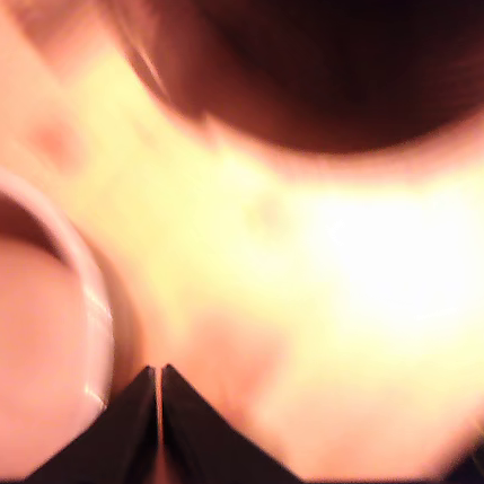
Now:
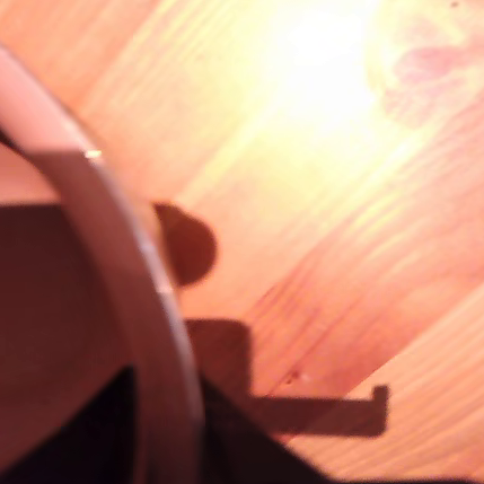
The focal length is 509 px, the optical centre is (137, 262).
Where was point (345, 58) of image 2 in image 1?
[238, 218]
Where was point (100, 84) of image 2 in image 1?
[115, 234]
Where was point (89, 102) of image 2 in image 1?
[109, 243]
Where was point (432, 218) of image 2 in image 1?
[294, 299]
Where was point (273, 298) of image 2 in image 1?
[209, 350]
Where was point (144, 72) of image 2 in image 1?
[138, 228]
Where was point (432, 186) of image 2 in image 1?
[291, 282]
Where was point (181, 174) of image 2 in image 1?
[156, 279]
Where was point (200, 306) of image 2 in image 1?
[166, 356]
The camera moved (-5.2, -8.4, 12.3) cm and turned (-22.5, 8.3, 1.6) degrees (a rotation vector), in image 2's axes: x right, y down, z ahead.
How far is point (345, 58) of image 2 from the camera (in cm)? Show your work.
Same point in image 1: (238, 218)
Lens distortion: small
With the camera's turn undone = (238, 218) rotated by (22.5, -8.3, -1.6) degrees = (165, -2)
Parallax in x = 165 - 345 = -180 px
Pixels from centre = 165 - 137 = 28 px
Depth = (focal length × move right - pixels from centre × move ahead) / parallax = (509 × (-5.2) - 28 × 12.3) / (-180) = (-2646.8 - 344.4) / (-180) = -2991.2 / (-180) = 16.6 cm
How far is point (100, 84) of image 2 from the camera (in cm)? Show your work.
Same point in image 1: (115, 234)
Lens distortion: small
With the camera's turn undone = (115, 234) rotated by (22.5, -8.3, -1.6) degrees = (29, 16)
Parallax in x = 29 - 100 = -71 px
Pixels from centre = 29 - 137 = -108 px
Depth = (focal length × move right - pixels from centre × move ahead) / parallax = (509 × (-5.2) - (-108) × 12.3) / (-71) = (-2646.8 - (-1328.4)) / (-71) = -1318.4 / (-71) = 18.6 cm
